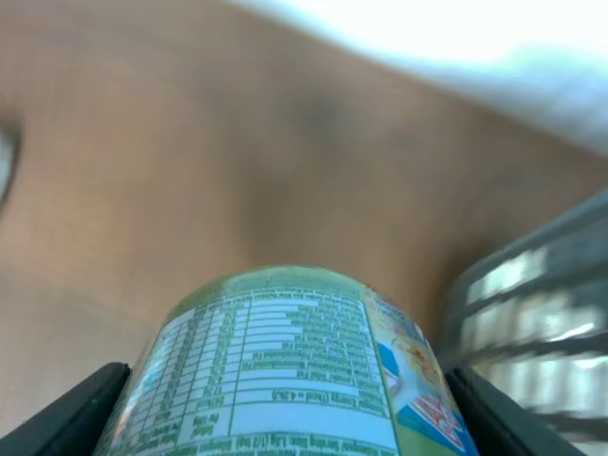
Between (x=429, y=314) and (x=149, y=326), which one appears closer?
(x=149, y=326)

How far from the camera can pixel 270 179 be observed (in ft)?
1.40

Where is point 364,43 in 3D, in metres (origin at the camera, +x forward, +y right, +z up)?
(0.474, 0.065, 0.197)

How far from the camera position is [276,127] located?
1.459 ft

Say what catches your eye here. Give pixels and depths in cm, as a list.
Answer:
- green-labelled jar (285,349): 6.7 cm

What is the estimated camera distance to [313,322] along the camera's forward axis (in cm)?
7.4

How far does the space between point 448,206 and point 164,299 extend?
0.979 ft

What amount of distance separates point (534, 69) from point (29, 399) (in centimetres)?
53.7

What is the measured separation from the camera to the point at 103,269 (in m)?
0.36

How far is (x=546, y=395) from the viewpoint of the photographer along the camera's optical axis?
21.4cm

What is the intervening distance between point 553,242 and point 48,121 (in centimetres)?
41.3

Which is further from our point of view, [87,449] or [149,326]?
[149,326]

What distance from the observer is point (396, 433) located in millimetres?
58

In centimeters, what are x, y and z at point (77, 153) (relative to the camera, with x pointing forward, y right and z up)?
(38.8, -20.4, 6.7)

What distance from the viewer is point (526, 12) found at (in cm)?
39.1

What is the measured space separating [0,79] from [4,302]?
0.679 feet

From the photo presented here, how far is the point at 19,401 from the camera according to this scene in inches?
12.60

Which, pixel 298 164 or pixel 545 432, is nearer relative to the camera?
pixel 545 432
